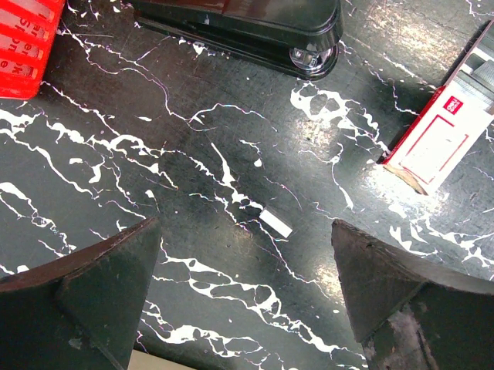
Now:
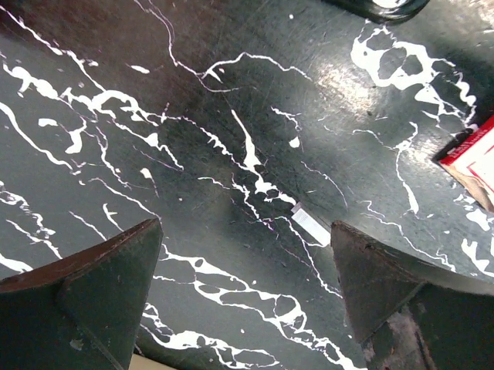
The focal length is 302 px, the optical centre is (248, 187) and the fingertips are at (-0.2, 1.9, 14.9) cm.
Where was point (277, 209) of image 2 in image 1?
[249, 214]
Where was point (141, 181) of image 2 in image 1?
[146, 200]
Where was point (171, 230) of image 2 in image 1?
[170, 237]
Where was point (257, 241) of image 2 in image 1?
[236, 241]
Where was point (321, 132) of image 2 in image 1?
[276, 154]
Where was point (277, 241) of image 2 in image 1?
[252, 240]
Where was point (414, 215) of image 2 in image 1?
[351, 210]
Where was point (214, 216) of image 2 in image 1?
[202, 223]
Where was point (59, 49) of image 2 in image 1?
[87, 109]
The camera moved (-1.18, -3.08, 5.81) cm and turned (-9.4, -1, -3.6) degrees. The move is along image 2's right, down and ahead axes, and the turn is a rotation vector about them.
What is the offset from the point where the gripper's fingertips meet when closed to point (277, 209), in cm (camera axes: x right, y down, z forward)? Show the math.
Same point in image 1: (249, 214)
Lens distortion: small
Without the rotation = (249, 214) rotated by (9.4, 1, 3.6) degrees = (254, 165)
Disparity in y = 165 − 209 = -44 px
Pixels from centre = 165 − 187 = -22 px
Depth = (focal length × move down − pixels from centre × move ahead) ÷ disparity = (302 × (-3.08) − (-22) × 5.81) ÷ (-44) = (-930.16 − (-127.82)) ÷ (-44) = -802.34 ÷ (-44) = 18.2 cm
Right of the camera = (x − centre x) × depth ÷ focal length = (277 − 248) × 18.2 ÷ 302 = 1.7 cm
Down from the camera = (y − centre y) × depth ÷ focal length = (209 − 187) × 18.2 ÷ 302 = 1.3 cm
Offset = (right, down, depth) − fingertips = (1.7, 1.3, 18.2) − (-0.2, 1.9, 14.9) = (1.9, -0.6, 3.3) cm
Is that point where the fingertips would close? no
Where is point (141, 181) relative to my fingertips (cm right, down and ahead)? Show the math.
Same point in image 1: (146, 200)
Lens distortion: small
Without the rotation = (146, 200) rotated by (9.4, 1, 3.6) degrees = (152, 144)
Disparity in y = 144 − 181 = -37 px
Pixels from centre = 144 − 187 = -43 px
Depth = (focal length × move down − pixels from centre × move ahead) ÷ disparity = (302 × (-3.08) − (-43) × 5.81) ÷ (-37) = (-930.16 − (-249.83)) ÷ (-37) = -680.33 ÷ (-37) = 18.4 cm
Right of the camera = (x − centre x) × depth ÷ focal length = (141 − 248) × 18.4 ÷ 302 = -6.5 cm
Down from the camera = (y − centre y) × depth ÷ focal length = (181 − 187) × 18.4 ÷ 302 = -0.4 cm
Offset = (right, down, depth) − fingertips = (-6.5, -0.4, 18.4) − (-0.2, 1.9, 14.9) = (-6.3, -2.3, 3.5) cm
Is that point where the fingertips would close? no
